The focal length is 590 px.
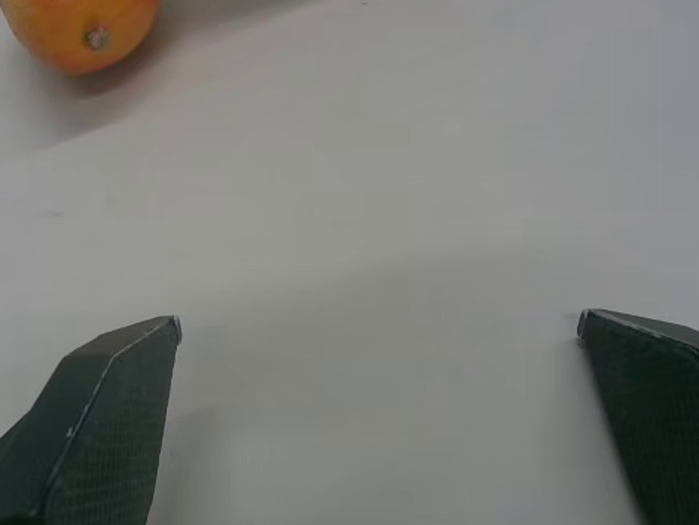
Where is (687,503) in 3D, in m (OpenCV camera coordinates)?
(0.043, 0.030, 0.074)

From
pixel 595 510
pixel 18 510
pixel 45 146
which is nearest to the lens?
pixel 18 510

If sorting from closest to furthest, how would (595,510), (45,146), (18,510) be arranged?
1. (18,510)
2. (595,510)
3. (45,146)

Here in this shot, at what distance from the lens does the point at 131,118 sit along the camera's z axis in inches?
7.43

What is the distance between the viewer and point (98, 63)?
19.1 centimetres

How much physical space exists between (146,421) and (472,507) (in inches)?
2.06

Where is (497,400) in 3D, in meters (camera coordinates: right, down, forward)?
(0.026, 0.024, 0.102)

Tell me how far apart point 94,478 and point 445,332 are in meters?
0.067

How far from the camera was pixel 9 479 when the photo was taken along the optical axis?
0.056 metres

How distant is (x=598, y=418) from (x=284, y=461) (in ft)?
0.175

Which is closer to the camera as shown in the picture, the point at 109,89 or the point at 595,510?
the point at 595,510

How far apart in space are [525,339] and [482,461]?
0.079 feet

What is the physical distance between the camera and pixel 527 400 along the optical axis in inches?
4.01

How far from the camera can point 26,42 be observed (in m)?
0.184

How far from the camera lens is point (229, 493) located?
0.096 metres

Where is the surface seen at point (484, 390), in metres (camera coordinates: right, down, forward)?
(0.024, 0.023, 0.104)

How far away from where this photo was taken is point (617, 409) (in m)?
0.091

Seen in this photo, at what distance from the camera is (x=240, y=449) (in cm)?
10.1

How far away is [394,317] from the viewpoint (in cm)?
11.4

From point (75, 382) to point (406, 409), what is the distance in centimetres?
5.7

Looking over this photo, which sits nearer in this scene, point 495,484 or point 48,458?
point 48,458

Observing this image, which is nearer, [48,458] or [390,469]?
[48,458]

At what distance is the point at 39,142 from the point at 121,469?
158 mm
